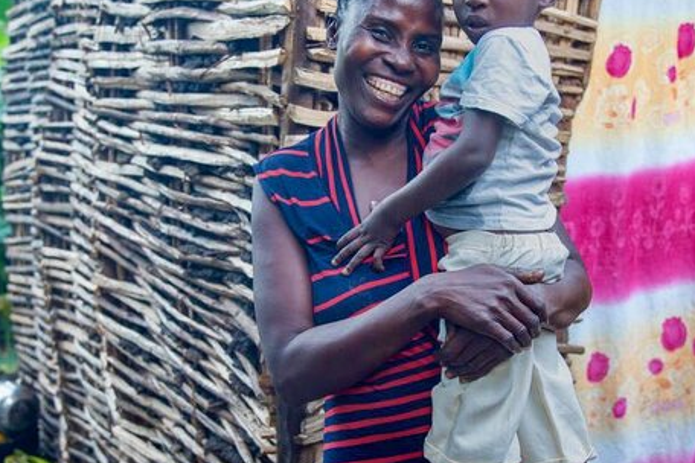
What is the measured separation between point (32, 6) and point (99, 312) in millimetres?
2285

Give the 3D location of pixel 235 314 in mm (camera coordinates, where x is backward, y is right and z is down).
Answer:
(-2827, -346, 262)

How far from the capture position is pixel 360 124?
1.69m

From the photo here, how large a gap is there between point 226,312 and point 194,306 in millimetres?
260

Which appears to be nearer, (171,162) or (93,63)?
(171,162)

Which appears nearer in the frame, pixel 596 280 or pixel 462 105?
pixel 462 105

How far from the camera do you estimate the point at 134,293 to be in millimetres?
3805

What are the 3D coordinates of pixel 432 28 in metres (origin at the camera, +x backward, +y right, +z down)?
(-1.66, 0.16, -0.38)

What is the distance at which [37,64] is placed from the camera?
213 inches

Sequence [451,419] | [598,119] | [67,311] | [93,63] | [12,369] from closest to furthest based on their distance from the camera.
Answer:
[451,419] → [598,119] → [93,63] → [67,311] → [12,369]

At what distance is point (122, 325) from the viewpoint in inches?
159

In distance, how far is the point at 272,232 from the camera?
1642mm

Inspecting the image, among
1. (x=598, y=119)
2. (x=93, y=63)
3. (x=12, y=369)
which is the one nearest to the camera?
(x=598, y=119)

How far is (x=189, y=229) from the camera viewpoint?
3.15 meters

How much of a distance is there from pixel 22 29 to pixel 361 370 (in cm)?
494

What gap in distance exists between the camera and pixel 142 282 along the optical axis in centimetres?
374

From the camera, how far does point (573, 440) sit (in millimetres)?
1658

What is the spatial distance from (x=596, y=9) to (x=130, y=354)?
246cm

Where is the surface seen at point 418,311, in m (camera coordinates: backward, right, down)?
(-1.47, 0.12, 0.13)

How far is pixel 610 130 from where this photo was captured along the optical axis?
129 inches

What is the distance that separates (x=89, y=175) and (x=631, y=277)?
2.54 m

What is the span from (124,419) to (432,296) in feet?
9.62

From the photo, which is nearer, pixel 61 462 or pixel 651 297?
pixel 651 297
